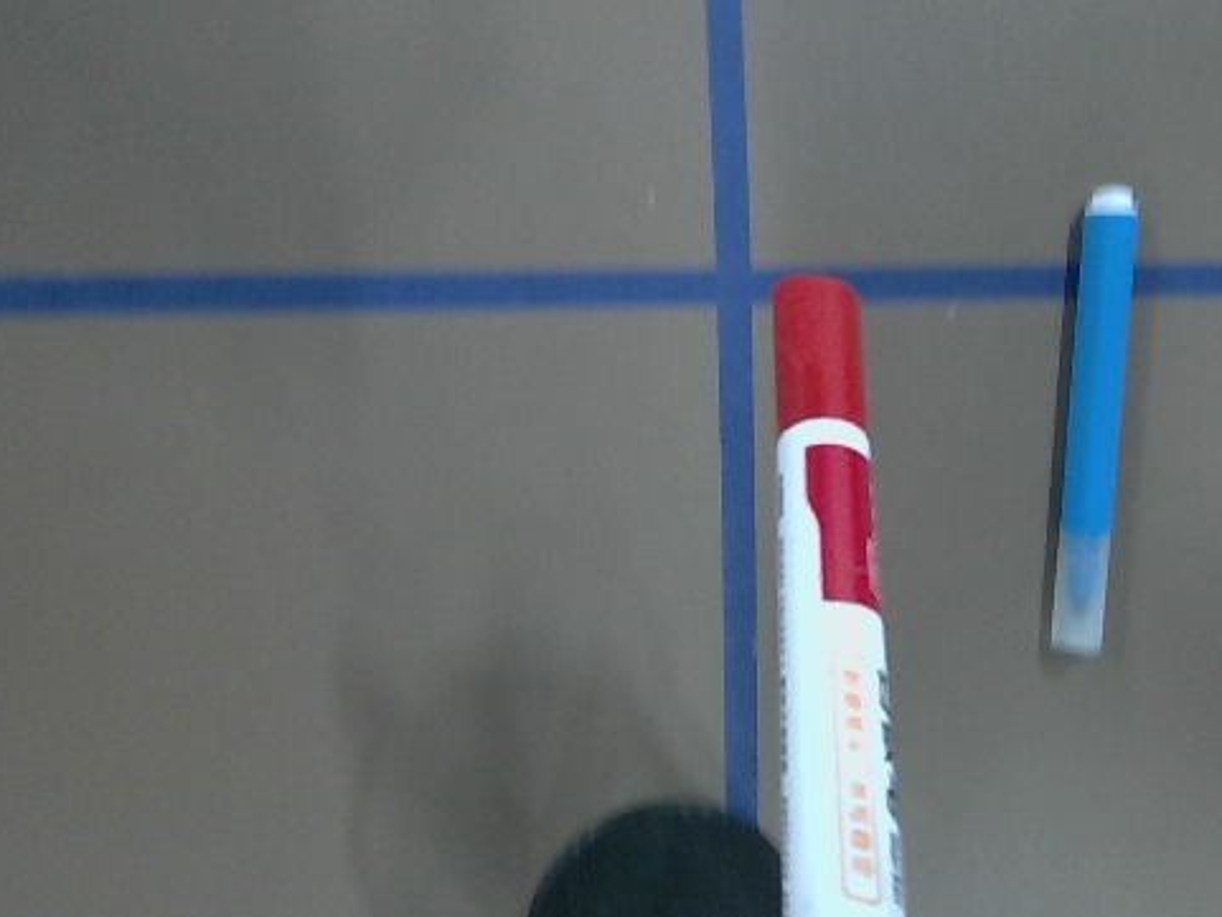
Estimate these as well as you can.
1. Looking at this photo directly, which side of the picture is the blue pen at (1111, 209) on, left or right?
right
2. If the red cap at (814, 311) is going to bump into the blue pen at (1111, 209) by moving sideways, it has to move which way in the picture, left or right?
right
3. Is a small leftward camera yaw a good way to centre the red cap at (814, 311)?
no
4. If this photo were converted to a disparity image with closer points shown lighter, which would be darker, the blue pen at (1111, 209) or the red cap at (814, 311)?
the blue pen
